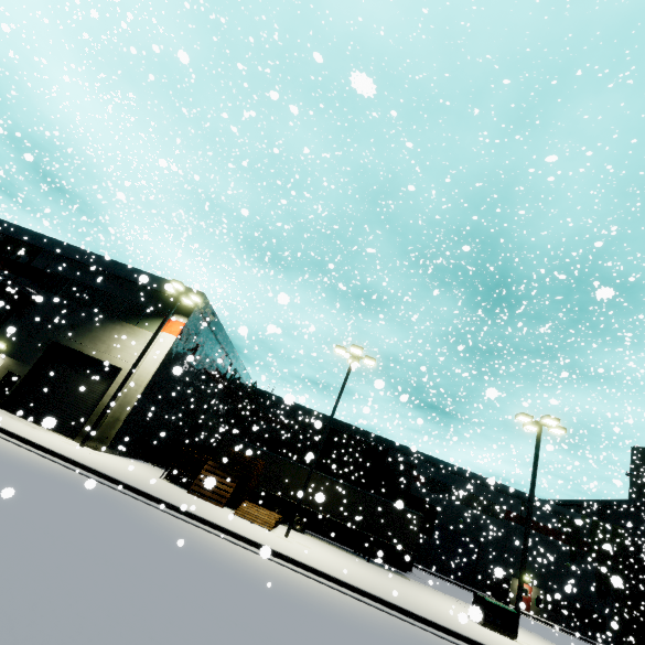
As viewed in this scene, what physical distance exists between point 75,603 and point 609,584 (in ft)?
165

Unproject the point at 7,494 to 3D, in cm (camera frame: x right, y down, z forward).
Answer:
(-533, 293, 603)

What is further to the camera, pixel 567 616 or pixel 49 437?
pixel 567 616

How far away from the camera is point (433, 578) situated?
31102 millimetres

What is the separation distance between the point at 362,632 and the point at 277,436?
34.1 meters

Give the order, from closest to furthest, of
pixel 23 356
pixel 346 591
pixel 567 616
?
pixel 346 591, pixel 23 356, pixel 567 616

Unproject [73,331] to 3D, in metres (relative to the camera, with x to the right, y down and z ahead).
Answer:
(-15.75, 0.64, 22.78)

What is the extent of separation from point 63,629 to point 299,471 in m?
22.5

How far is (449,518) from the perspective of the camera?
37290mm

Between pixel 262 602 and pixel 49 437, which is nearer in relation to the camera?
pixel 262 602

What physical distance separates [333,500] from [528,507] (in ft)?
41.1

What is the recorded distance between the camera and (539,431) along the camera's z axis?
18.4 meters

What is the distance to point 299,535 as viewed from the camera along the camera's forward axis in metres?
19.2

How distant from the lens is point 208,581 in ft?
24.1

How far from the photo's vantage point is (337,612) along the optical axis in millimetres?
8904

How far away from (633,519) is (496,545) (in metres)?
20.1

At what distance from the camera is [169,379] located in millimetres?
23769

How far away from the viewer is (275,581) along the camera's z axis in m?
9.35

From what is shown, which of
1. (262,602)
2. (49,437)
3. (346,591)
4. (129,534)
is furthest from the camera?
(49,437)

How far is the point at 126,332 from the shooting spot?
2279 centimetres

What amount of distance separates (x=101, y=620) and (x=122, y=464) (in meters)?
15.4

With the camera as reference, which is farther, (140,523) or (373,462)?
(373,462)

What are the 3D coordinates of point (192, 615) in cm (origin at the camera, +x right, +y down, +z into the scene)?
(-207, 470, 554)
